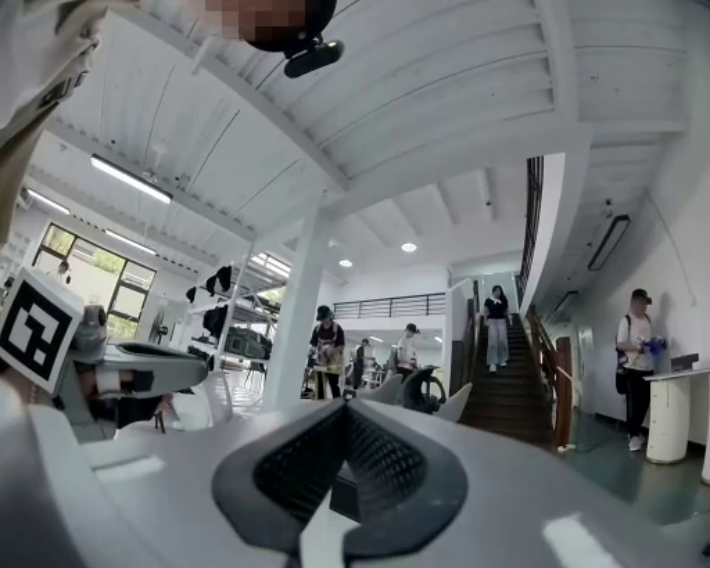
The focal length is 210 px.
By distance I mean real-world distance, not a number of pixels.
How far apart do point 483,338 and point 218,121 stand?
572.3cm

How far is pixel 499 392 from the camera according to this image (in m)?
2.669

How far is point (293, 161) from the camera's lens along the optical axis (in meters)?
1.913

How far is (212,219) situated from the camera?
2.641 metres

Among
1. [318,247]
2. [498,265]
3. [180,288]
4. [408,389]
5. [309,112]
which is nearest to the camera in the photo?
[408,389]

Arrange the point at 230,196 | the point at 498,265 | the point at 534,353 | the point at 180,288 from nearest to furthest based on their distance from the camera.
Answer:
1. the point at 230,196
2. the point at 534,353
3. the point at 180,288
4. the point at 498,265

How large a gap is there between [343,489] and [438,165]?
1.935m

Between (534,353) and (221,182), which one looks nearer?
(221,182)

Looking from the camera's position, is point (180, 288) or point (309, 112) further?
point (180, 288)

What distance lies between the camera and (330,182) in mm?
1914

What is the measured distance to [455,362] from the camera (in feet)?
8.107

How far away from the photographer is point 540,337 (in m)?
3.053

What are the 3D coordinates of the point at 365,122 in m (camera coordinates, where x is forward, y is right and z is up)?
(1.489, 0.088, 1.328)

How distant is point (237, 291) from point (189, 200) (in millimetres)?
2002

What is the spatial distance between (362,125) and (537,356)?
436.9 cm

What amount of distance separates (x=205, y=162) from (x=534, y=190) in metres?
4.311

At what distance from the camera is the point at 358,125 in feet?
4.989

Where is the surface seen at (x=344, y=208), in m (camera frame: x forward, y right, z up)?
(2.147, -0.108, 0.801)

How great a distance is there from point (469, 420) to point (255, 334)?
3015mm

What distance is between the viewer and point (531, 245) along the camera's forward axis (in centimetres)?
324.3

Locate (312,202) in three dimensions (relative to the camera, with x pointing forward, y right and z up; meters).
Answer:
(2.282, -0.477, 0.928)

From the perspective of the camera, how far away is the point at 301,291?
1.842 metres

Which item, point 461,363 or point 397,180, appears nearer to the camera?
point 397,180
